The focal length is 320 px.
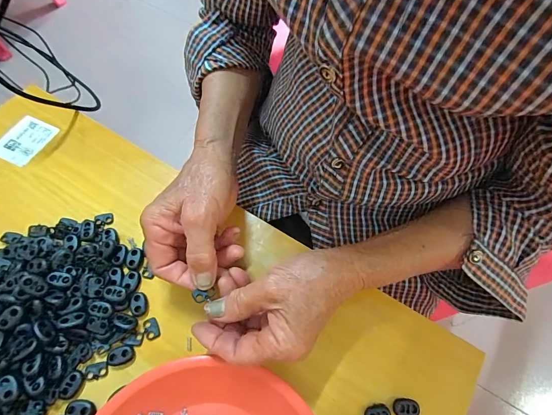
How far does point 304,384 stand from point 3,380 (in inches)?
9.38

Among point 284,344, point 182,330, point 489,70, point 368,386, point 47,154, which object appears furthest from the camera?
point 47,154

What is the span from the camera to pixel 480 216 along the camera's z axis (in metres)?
0.281

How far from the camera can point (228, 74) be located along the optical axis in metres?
0.350

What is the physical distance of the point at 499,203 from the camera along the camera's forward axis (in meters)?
0.283

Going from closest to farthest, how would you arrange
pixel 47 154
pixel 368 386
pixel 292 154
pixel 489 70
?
pixel 489 70, pixel 368 386, pixel 292 154, pixel 47 154

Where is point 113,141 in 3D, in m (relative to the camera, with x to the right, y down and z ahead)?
(-0.192, -0.078, 0.403)

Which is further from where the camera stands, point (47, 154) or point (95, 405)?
point (47, 154)

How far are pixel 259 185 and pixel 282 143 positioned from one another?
0.069 m

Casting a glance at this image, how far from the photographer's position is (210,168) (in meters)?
0.282

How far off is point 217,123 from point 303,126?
0.082 m

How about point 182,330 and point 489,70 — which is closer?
point 489,70

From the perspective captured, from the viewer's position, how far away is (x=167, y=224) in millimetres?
271

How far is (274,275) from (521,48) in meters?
0.198

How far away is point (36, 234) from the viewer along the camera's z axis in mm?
342

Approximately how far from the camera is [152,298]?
1.027 ft

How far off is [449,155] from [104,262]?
31.7 centimetres

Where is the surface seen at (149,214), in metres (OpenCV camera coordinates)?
(-0.102, 0.006, 0.271)

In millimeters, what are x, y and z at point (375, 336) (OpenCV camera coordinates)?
(92, 118, 288)

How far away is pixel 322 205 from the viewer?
1.121 feet

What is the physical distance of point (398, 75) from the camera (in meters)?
0.176

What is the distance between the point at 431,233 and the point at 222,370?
214 mm

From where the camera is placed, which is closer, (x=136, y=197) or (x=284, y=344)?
(x=284, y=344)
